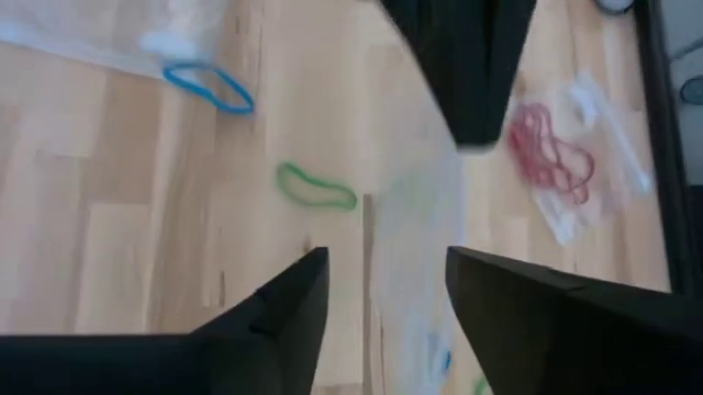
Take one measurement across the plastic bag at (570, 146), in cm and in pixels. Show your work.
True span: about 15.3 cm
Edges: (542, 94), (607, 215)
Span in pixels = sqrt((607 - 542)^2 + (215 - 94)^2) = 137 px
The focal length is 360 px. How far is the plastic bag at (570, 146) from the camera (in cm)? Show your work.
Distance from the camera = focal length * true span / span in pixels = 360 * 15.3 / 137 = 40.2 cm
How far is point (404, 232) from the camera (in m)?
0.33
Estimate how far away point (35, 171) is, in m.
0.27
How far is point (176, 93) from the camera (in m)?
0.31
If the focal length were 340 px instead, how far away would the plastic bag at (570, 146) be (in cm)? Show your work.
Distance from the camera = focal length * true span / span in pixels = 340 * 15.3 / 137 = 38.0 cm
